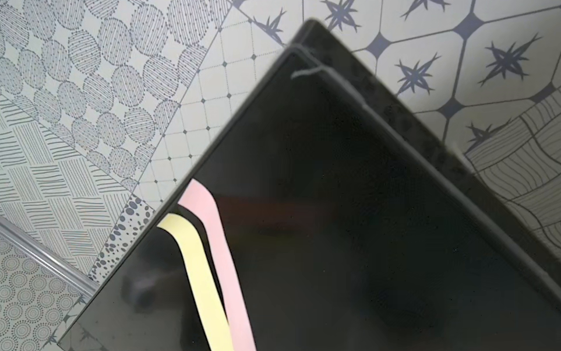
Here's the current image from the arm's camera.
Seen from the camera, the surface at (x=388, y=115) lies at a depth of 107mm.
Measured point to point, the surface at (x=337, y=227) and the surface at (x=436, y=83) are 414mm apart.
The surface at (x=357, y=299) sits 151mm from the camera.
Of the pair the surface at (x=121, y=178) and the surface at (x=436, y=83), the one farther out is the surface at (x=121, y=178).
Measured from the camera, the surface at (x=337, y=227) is 131mm away.
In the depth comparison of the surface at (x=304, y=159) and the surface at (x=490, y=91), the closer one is the surface at (x=304, y=159).
